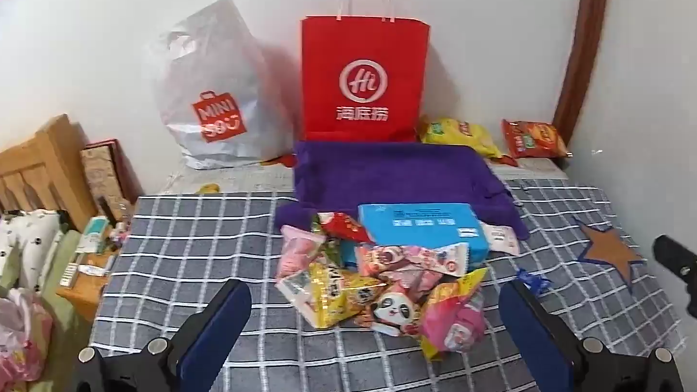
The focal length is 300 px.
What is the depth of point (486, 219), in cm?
43.8
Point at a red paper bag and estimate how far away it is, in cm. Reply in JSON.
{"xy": [362, 66], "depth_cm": 50.1}
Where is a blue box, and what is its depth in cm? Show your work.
Pixel: (448, 223)
Opposite edges: (359, 208), (485, 240)
Apparent size = sqrt((485 - 359)**2 + (240 - 208)**2) = 130 px
Real size ~ 16.7 cm
Distance = focal length * real size / apparent size = 300 * 16.7 / 130 = 38.5 cm
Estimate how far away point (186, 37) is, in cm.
34.6
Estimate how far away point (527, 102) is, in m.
0.71
